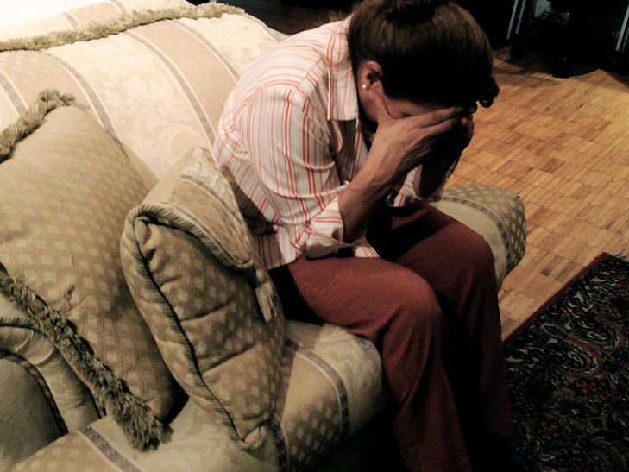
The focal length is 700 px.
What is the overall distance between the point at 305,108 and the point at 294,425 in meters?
0.49

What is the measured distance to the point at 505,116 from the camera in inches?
121

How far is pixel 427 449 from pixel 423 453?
1 cm

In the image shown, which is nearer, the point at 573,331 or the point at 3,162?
the point at 3,162

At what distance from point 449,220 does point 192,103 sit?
0.55m

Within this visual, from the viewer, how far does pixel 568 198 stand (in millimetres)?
2453

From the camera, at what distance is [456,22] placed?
1.08 meters

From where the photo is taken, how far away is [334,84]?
115 centimetres

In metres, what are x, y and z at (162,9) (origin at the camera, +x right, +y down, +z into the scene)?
(-0.33, -0.49, 1.51)

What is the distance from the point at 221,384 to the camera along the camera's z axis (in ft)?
3.15

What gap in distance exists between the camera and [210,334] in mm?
954

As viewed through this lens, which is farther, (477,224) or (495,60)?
(495,60)

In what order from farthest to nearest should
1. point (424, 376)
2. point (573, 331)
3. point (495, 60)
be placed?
point (495, 60)
point (573, 331)
point (424, 376)

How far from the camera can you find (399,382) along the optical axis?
1.16 meters

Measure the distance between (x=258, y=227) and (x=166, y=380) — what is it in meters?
0.36

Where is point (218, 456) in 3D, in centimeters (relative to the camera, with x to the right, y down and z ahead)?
(-13, 30, 97)

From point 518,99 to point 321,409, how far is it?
2.54m

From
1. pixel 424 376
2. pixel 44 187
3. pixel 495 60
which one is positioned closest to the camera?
pixel 44 187

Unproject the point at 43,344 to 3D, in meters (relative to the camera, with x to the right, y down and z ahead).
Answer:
(-0.35, 0.14, 0.91)

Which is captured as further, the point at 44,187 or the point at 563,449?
the point at 563,449

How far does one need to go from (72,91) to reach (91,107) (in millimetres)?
46

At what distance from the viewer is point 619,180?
2.58m

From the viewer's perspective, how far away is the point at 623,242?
7.24ft
